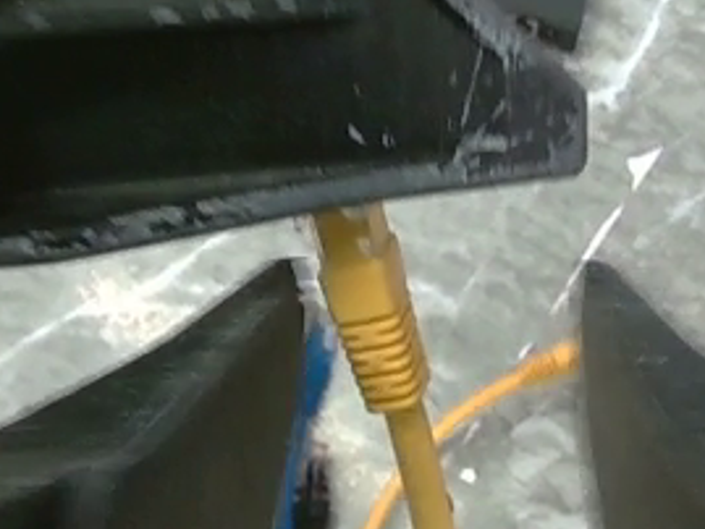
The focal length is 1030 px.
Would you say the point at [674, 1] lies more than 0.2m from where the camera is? yes
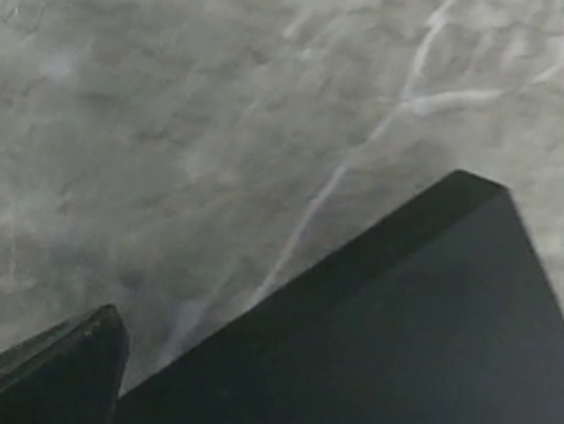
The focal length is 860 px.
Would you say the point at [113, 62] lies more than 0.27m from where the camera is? no
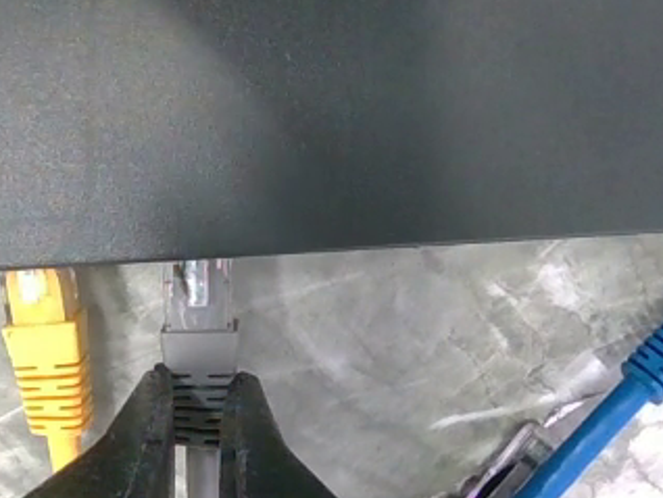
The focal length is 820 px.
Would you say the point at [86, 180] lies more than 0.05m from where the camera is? yes
